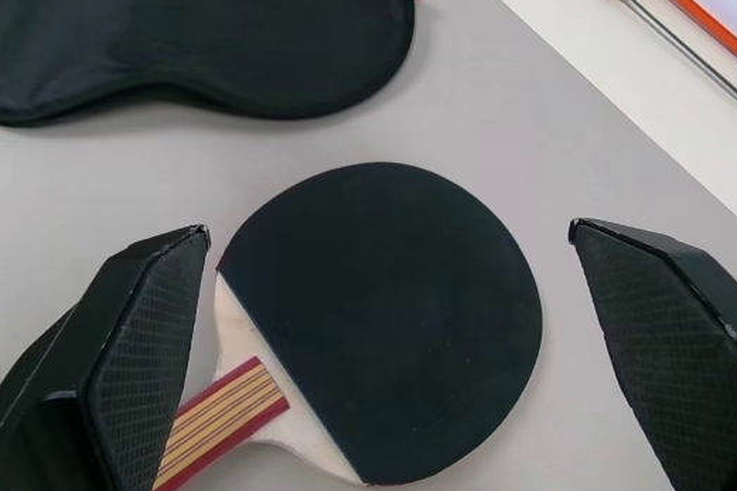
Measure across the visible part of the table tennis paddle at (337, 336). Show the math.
True size: about 13.8 cm
Edge pixels: (322, 174), (352, 481)
Size in pixels = sqrt((352 - 322)^2 + (481 - 174)^2) = 308 px
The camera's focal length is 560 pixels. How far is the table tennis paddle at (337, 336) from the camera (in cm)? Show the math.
Distance = focal length * true size / size in pixels = 560 * 13.8 / 308 = 25.1 cm
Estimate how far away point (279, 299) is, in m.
0.245
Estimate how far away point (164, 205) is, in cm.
26.9
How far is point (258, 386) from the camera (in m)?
0.222
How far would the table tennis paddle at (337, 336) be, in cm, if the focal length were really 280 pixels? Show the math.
Distance = focal length * true size / size in pixels = 280 * 13.8 / 308 = 12.5 cm
